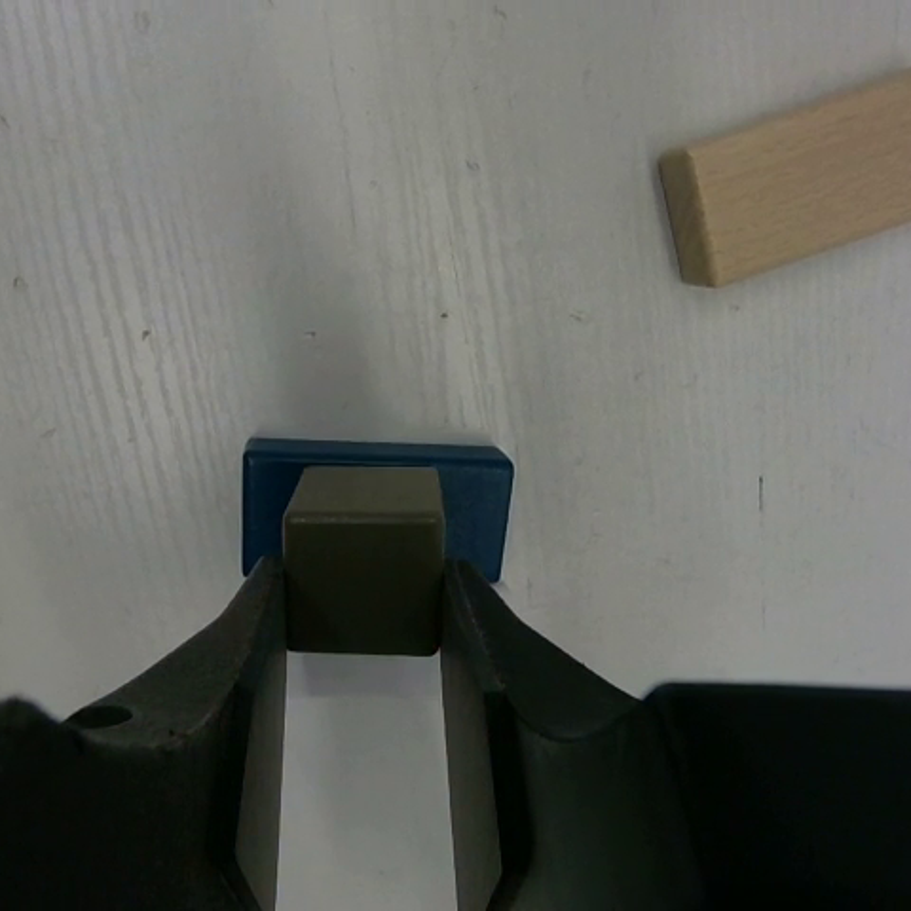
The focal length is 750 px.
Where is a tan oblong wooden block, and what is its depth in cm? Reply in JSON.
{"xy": [860, 162], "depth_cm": 15.0}
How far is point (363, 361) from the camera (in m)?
0.17
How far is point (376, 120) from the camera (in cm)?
15.1
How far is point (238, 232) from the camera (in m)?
0.15
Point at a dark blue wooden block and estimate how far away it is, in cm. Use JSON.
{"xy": [475, 473], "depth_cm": 16.2}
